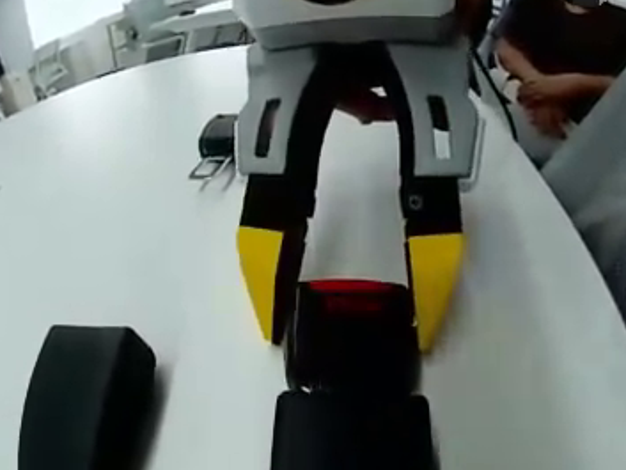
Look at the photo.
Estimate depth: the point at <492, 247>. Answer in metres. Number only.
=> 0.202
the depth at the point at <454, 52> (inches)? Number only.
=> 5.3
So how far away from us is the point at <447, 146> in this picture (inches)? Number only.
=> 5.5
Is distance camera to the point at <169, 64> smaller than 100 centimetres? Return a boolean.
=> true
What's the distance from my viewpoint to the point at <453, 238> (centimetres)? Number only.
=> 13.3
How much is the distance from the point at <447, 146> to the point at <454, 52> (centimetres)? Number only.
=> 4.2
